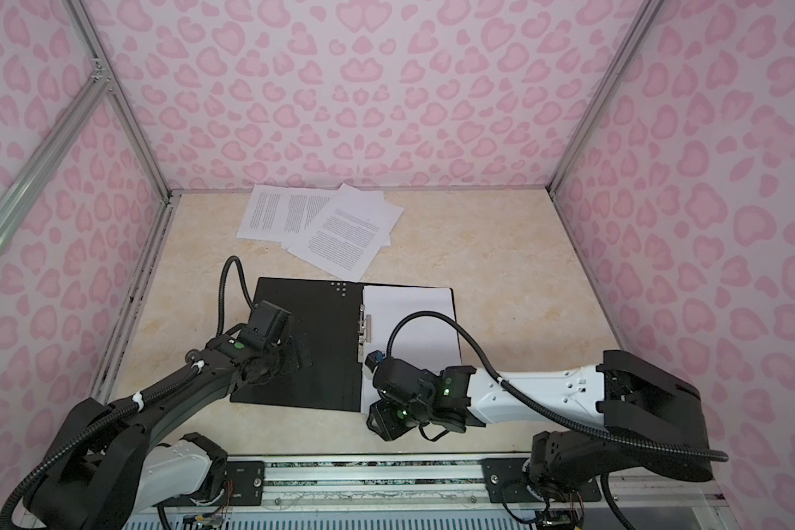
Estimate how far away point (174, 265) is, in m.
1.07
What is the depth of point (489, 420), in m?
0.57
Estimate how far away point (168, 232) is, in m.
1.15
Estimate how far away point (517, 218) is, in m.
1.18
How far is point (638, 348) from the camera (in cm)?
94.3
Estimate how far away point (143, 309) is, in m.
1.00
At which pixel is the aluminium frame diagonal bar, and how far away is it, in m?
(97, 84), 0.906 m
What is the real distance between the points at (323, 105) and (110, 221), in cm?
61.0
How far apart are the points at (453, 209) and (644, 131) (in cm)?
47.6
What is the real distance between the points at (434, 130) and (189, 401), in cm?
89.0
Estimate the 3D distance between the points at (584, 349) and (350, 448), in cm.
56.8
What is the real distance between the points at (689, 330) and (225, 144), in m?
1.15
